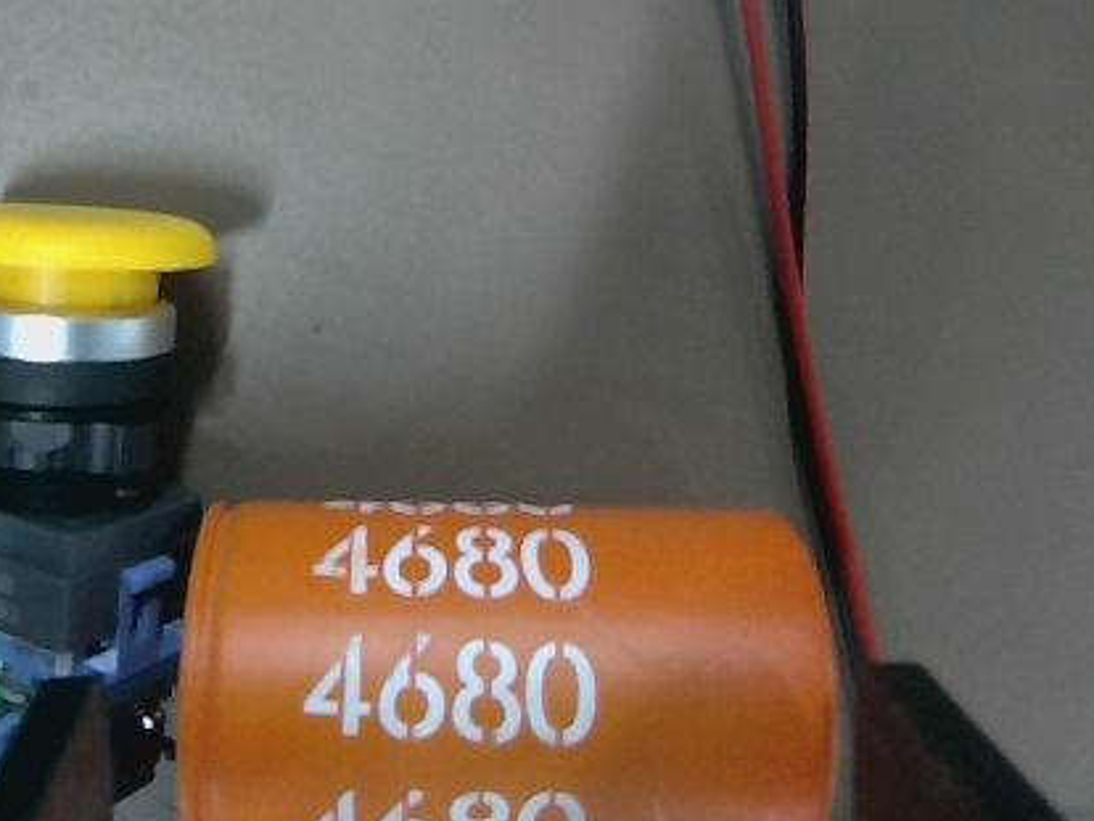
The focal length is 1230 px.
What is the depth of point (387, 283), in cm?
18.7
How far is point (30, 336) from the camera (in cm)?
15.2
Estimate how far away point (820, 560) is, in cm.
19.2
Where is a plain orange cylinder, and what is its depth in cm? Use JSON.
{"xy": [424, 682], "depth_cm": 14.7}
